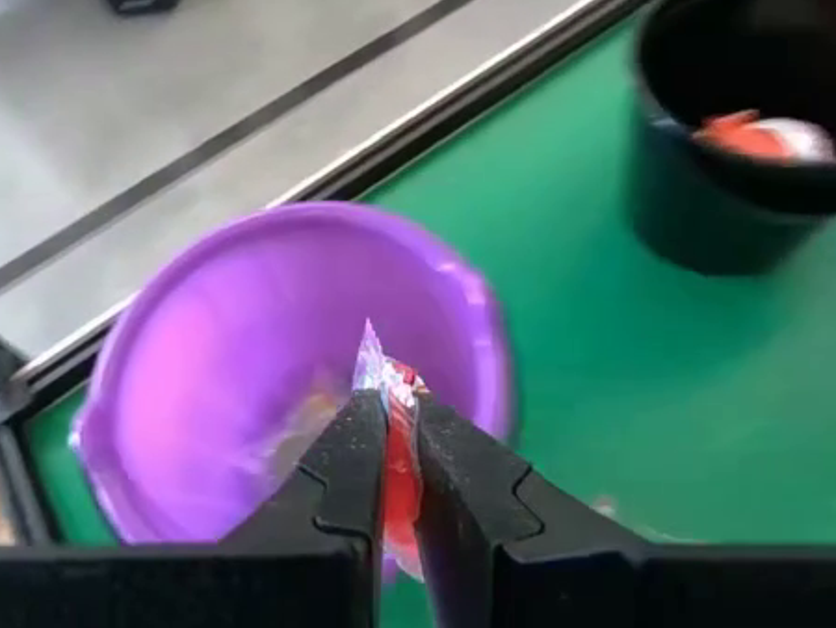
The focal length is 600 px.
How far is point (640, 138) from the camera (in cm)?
31.4
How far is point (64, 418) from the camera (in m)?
0.40
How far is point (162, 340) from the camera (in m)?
0.28
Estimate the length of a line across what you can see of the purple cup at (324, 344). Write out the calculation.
True size ≈ 17.0 cm
Opposite edges: (70, 437), (486, 286)
Size in pixels = √((486 - 70)² + (437 - 286)²) = 443 px
